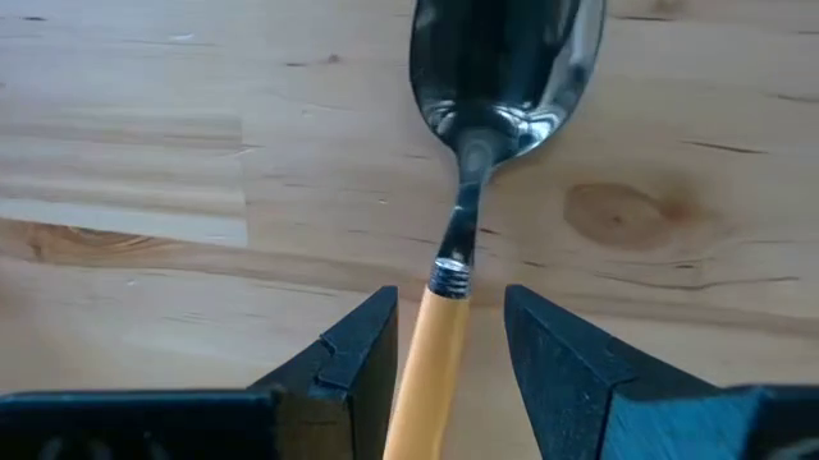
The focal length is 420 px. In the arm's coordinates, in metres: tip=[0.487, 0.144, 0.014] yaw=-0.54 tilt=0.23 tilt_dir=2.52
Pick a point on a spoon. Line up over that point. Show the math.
Spoon: at (502, 51)
Spot straight below the gripper: (458, 294)
Offset right in the image ~ 0.007 m
Offset up in the image ~ 0.062 m
Image right, in the arm's axes = (cos(yaw), sin(yaw)) = (cos(-0.54), sin(-0.54)) = (0.858, -0.514)
Image up, in the arm's axes = (-sin(yaw), cos(yaw)) = (0.514, 0.858)
Move = offset right * image right + offset up * image up = 0.007 * (0.858, -0.514) + 0.062 * (0.514, 0.858) = (0.038, 0.050) m
New position = tip + move = (0.487, 0.144) + (0.038, 0.050) = (0.525, 0.194) m
Length of the move = sqrt(0.038**2 + 0.050**2) = 0.063 m
Lined up already (within 0.02 m)? 0.063 >= 0.02, so no
